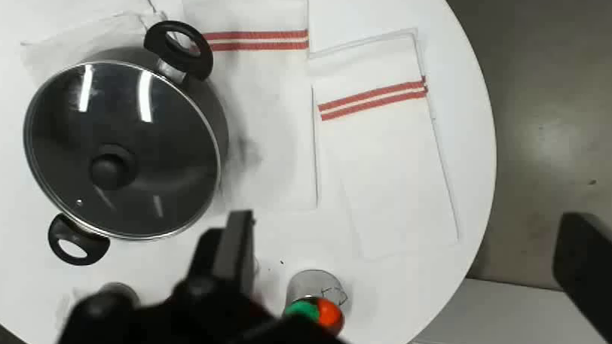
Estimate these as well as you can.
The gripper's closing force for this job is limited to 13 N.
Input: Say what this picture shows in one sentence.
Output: A dark pot with a glass lid stands on a round white table beside white cloths with red stripes, with parts of a gripper in view.
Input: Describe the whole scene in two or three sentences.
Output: A round white table is seen from above, with a dark two-handled pot on the left and white cloths with red stripes next to it. Near the bottom there is a silvery can-like object with green and red-orange items beside it, partly hidden by the dark gripper. A grey floor shows to the right of the table.
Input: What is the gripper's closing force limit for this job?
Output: The closing force limit is 13 N.
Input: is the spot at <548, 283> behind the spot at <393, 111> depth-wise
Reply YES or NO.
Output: YES.
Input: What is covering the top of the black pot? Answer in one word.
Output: Lid
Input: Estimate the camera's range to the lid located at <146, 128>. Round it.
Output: 0.65 meters.
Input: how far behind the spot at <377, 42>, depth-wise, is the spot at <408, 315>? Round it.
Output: 0.21 meters.
